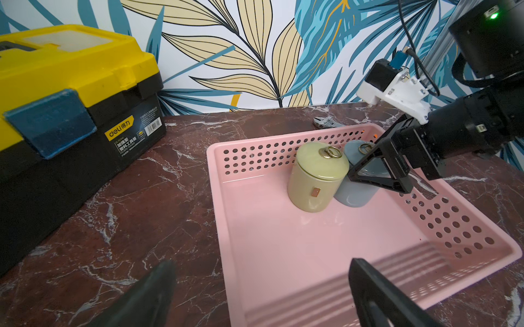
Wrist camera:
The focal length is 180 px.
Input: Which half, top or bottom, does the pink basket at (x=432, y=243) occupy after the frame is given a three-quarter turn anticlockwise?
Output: bottom
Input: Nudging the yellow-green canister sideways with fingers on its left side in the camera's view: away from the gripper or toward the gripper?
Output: away from the gripper
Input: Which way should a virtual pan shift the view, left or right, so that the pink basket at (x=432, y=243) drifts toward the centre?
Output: right
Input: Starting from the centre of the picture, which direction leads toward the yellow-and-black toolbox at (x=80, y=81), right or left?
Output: left
